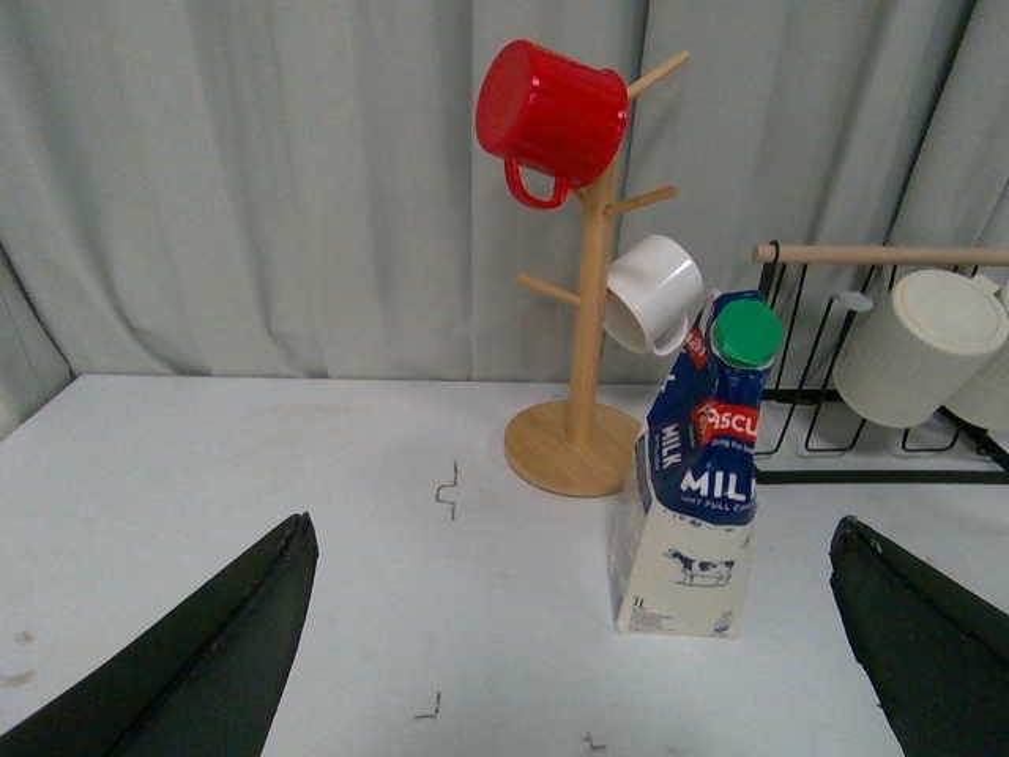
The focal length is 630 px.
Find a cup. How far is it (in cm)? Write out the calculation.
Pixel: (653, 284)
Edge pixels: (627, 349), (675, 241)
Size in the image = √((675 − 627)² + (349 − 241)²) = 118 px
Real size ≈ 9.1 cm
Depth = focal length × real size / size in the image = 630 × 9.1 / 118 = 48.6 cm
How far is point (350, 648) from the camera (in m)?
0.374
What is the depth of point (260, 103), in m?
0.475
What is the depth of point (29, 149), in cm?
47.9
